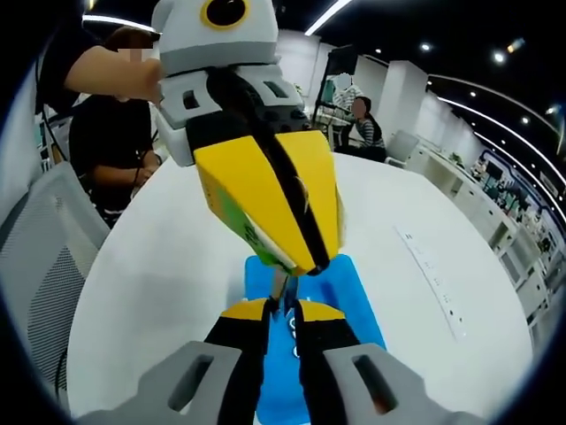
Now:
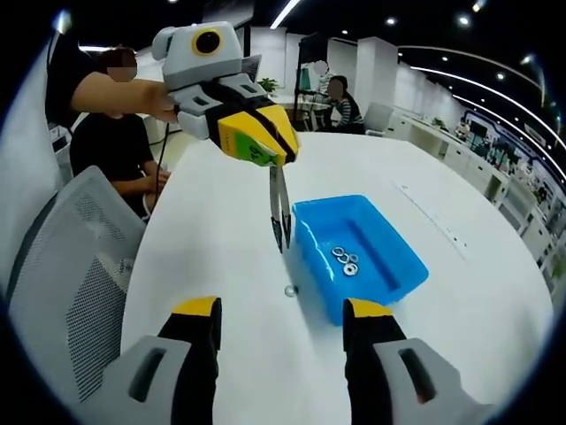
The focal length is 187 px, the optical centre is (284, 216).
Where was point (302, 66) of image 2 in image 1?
[328, 78]
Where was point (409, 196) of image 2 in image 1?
[411, 249]
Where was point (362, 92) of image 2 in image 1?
[385, 115]
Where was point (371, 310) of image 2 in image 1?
on the gripper
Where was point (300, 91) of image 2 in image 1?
[321, 103]
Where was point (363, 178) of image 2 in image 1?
[363, 218]
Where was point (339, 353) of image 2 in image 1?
out of view
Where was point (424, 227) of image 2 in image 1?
[420, 295]
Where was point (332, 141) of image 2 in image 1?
[340, 164]
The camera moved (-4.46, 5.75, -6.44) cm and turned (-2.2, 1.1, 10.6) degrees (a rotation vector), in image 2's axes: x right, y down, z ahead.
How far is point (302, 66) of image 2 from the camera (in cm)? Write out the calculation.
In image 1: (328, 78)
Lens distortion: too large to triangulate
Depth by eye ≈ 144.1 cm
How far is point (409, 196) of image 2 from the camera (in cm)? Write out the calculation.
In image 1: (411, 249)
Lens distortion: too large to triangulate
Depth by eye ≈ 39.4 cm
